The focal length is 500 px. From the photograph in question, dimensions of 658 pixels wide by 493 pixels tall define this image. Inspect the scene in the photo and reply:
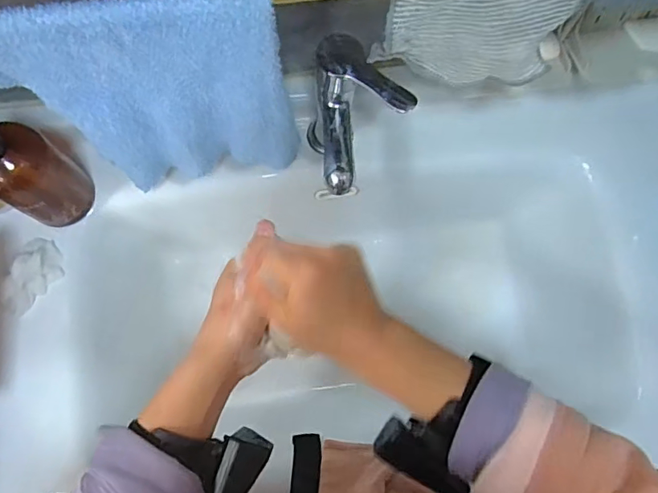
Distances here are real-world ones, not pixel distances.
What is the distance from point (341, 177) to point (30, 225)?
0.379 meters

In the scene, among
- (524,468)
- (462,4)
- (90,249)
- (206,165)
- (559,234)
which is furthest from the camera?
(559,234)

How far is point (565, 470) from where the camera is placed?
30.1cm

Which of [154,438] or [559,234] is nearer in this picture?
[154,438]

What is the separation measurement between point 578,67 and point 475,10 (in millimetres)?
198

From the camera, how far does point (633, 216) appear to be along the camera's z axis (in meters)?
0.620

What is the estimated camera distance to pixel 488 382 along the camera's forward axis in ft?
1.094

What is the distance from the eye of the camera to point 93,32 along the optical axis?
317 millimetres

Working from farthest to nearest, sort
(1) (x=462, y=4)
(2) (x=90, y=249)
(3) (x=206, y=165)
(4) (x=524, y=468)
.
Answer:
(2) (x=90, y=249) > (3) (x=206, y=165) > (1) (x=462, y=4) > (4) (x=524, y=468)

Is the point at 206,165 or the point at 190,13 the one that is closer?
the point at 190,13

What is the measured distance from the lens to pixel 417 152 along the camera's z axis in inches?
24.83

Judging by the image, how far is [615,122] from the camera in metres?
0.619

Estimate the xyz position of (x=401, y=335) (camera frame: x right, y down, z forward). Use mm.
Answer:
(50, 63, 351)

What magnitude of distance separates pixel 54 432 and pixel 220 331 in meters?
0.333

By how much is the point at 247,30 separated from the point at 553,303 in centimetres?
53.6

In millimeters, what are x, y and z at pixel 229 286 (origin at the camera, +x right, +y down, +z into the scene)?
(-74, 29, 362)

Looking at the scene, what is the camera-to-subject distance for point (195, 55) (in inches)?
13.85

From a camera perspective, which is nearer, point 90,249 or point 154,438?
point 154,438

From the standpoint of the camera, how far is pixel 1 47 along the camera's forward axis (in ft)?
1.044

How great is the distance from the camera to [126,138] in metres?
0.448

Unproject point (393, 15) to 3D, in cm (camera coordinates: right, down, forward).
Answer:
(4.2, -15.4, 34.0)

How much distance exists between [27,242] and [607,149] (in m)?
0.703

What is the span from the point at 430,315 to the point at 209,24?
54.1 centimetres
